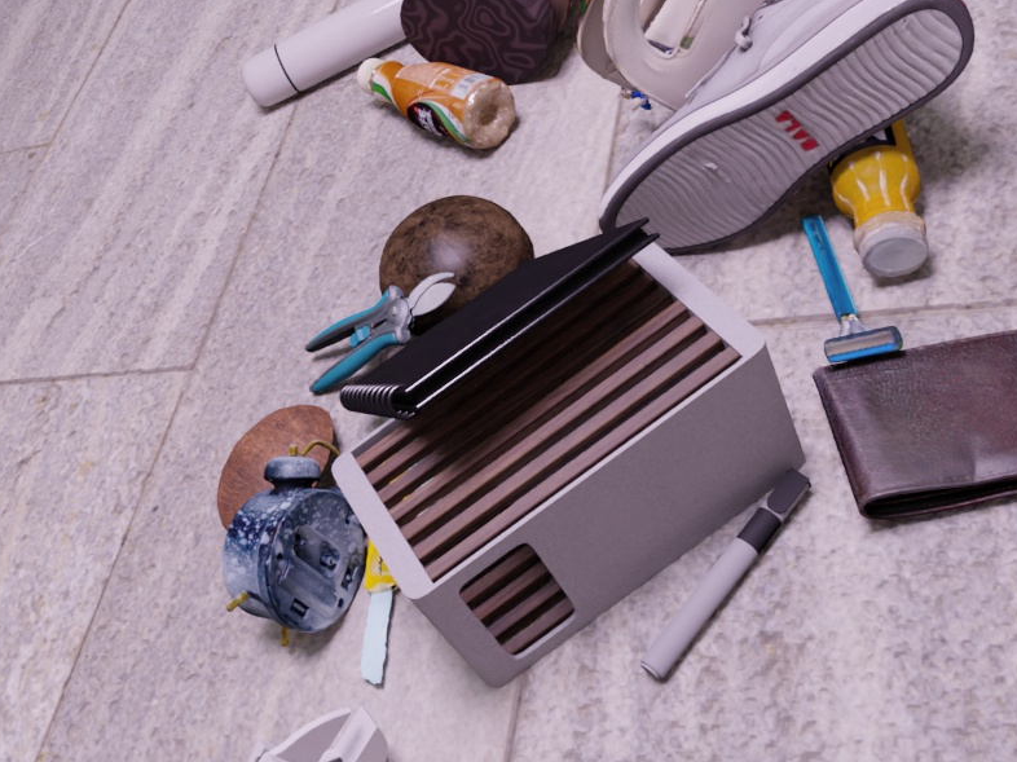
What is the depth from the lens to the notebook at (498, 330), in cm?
72.5
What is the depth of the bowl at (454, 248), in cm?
88.8
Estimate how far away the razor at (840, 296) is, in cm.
73.1
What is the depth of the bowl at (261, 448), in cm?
83.8
